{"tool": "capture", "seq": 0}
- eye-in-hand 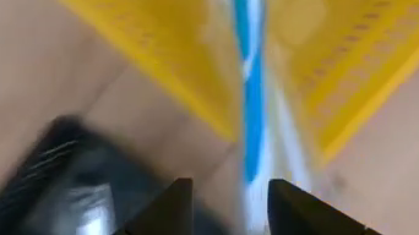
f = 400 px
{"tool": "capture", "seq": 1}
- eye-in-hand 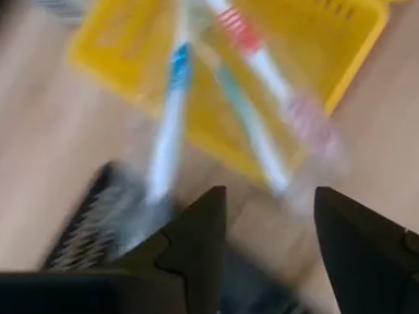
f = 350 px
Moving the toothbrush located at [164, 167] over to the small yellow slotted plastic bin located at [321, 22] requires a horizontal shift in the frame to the right.
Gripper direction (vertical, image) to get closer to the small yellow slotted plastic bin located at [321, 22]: up.
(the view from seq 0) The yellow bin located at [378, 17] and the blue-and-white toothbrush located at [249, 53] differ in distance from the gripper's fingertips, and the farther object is the yellow bin.
